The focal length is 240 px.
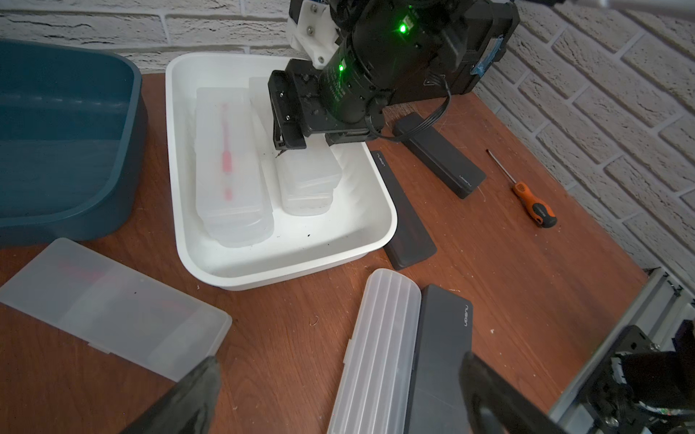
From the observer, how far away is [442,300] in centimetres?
32.5

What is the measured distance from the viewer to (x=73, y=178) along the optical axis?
30.4 centimetres

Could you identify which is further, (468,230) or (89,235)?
(468,230)

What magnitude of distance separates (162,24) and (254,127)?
0.884 ft

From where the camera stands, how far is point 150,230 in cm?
30.2

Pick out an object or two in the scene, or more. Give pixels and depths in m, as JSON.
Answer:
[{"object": "white storage box", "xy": [285, 274], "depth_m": 0.241}, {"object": "red pen", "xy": [229, 169], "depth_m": 0.297}]

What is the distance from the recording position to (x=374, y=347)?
290 millimetres

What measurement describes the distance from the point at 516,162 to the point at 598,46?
24.2 centimetres

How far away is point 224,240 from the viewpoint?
0.298 meters

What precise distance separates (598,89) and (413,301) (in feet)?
1.973

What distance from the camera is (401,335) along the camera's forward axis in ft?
0.986

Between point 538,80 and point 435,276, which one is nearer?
point 435,276

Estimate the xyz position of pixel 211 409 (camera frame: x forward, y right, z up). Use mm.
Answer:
(86, -46, -62)

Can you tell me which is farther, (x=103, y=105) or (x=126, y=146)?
(x=103, y=105)

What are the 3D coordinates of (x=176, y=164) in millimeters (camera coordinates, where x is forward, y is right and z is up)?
(268, -182, 61)

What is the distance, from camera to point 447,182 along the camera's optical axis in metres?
0.465

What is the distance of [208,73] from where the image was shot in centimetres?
37.9

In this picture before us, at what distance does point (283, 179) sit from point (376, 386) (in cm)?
25.6
